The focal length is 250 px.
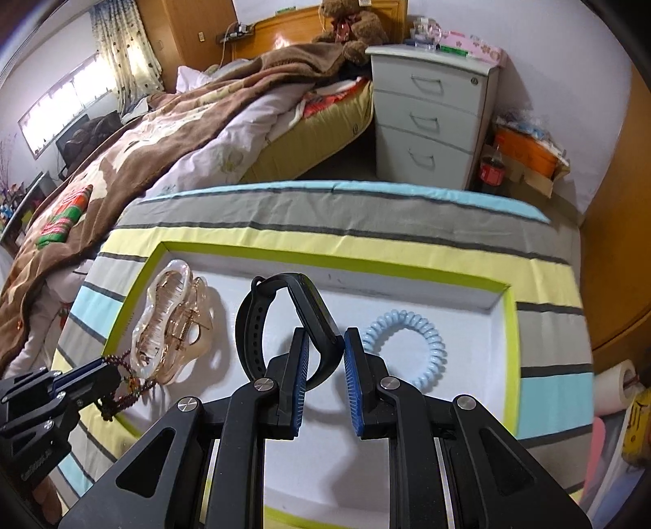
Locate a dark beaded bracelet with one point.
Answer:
[126, 391]

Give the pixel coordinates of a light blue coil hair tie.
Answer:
(423, 338)

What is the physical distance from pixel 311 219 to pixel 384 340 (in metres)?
0.125

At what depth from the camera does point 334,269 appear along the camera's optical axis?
161 millimetres

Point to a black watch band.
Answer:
(277,322)

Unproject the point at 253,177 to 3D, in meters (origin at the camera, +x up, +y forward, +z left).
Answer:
(0.247, 0.591, 0.180)

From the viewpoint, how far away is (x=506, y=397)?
9.6cm

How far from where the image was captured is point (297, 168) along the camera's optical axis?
0.701 metres

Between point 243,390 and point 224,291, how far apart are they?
12.7cm

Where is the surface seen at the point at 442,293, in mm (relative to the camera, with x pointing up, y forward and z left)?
(-13, 148, -76)

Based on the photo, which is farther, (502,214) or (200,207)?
(200,207)

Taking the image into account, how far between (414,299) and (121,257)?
33.0 cm

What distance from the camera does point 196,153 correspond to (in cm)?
46.4

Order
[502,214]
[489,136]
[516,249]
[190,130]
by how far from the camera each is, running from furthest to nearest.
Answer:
[489,136], [190,130], [502,214], [516,249]

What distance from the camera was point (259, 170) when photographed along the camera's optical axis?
0.600m

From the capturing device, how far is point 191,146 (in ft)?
1.740

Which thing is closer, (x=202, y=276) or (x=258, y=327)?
(x=258, y=327)

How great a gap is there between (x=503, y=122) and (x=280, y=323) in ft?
3.660

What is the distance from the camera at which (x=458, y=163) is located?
700 mm

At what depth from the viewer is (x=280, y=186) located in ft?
0.829
